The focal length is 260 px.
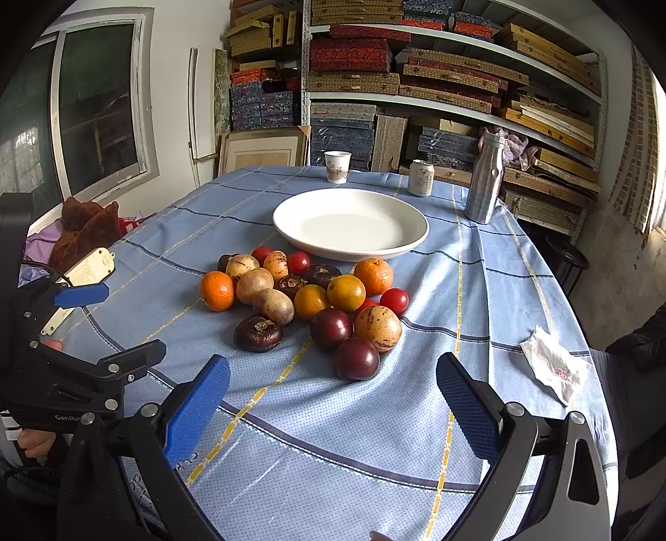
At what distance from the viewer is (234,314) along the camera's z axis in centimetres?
27.1

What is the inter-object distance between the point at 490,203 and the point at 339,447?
55.7 centimetres

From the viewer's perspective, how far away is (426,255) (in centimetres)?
38.4

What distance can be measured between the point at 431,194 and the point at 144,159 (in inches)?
60.85

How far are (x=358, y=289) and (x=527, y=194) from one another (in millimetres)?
1464

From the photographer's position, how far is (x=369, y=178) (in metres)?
0.709

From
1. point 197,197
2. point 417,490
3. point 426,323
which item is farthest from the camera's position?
point 197,197

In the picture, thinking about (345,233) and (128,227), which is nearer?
(345,233)

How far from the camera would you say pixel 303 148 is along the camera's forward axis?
1.370 metres

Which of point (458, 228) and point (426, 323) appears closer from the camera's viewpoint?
point (426, 323)

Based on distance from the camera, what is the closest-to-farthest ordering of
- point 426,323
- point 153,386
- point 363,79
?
point 153,386 < point 426,323 < point 363,79

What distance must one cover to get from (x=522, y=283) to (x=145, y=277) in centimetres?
59.5

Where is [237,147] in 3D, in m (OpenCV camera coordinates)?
(-0.645, -0.907, 1.448)

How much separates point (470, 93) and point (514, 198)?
0.656 m

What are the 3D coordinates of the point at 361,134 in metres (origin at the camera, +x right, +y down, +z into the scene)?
(0.155, -0.884, 1.329)

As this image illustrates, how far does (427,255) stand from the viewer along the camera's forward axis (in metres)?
0.379

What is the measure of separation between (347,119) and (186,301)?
1.442 meters

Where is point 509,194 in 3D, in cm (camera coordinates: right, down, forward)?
(98.3, -50.1, 113.3)

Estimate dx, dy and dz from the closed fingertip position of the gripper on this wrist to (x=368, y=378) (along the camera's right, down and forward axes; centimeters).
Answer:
(2.7, 4.2, 7.3)

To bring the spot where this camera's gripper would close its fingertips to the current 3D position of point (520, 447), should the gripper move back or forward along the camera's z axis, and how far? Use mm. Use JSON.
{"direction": "back", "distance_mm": 84}

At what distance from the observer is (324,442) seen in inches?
6.25

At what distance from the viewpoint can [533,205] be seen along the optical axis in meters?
1.100

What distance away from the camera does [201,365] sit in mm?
205

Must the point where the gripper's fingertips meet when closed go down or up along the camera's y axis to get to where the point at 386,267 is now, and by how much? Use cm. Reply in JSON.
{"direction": "up", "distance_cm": 5.6}

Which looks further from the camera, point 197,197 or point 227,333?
point 197,197

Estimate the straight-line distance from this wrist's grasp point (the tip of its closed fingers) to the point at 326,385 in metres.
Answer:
0.092

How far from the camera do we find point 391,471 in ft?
0.471
